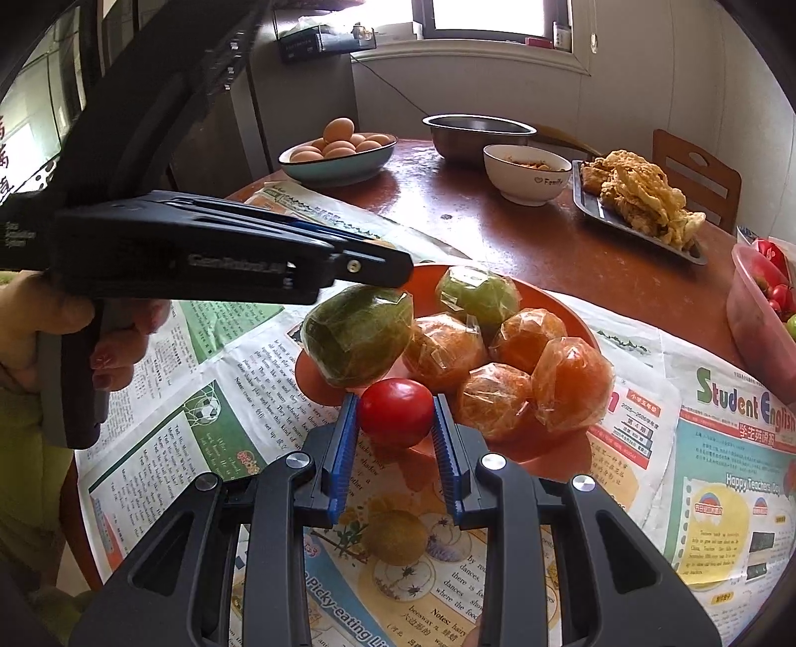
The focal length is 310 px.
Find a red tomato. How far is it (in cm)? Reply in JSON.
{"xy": [396, 411], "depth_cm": 10.5}
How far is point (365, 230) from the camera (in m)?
0.287
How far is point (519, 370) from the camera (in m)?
0.139
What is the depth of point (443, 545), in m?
0.115
